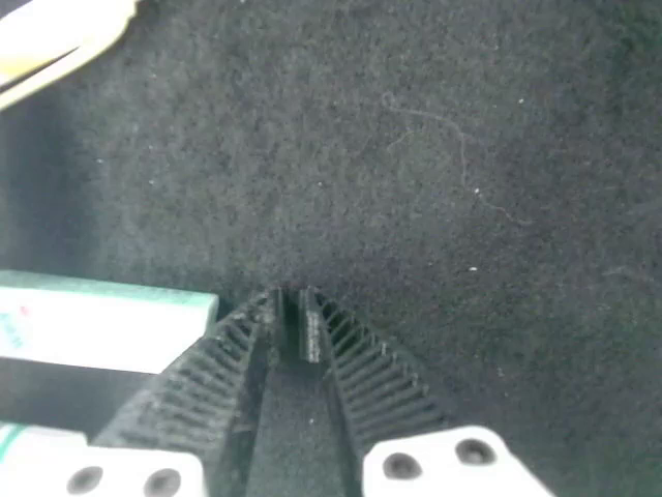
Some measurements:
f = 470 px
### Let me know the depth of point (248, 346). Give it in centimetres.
approx. 10.6 centimetres

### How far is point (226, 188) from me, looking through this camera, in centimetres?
approx. 13.0 centimetres

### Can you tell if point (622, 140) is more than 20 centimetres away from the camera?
no

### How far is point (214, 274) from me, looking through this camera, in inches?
approx. 5.3 inches

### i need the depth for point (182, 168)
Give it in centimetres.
approx. 12.8 centimetres

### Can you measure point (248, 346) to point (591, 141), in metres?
approx. 0.105 metres

